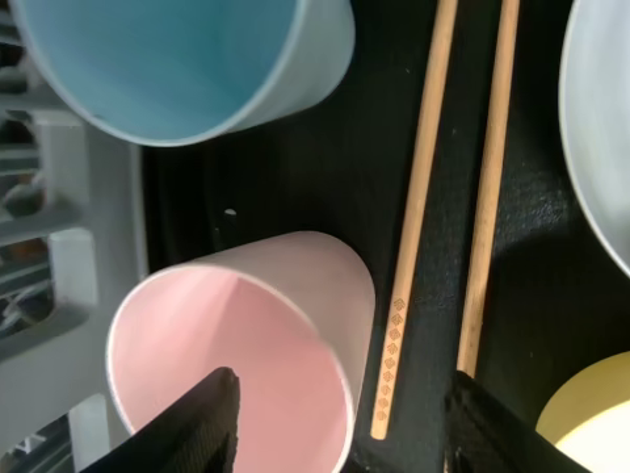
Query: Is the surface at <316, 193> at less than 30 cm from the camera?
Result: Yep.
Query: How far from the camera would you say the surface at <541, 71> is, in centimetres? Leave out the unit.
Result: 14.7
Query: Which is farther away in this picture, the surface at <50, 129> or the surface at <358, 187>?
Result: surface at <358, 187>
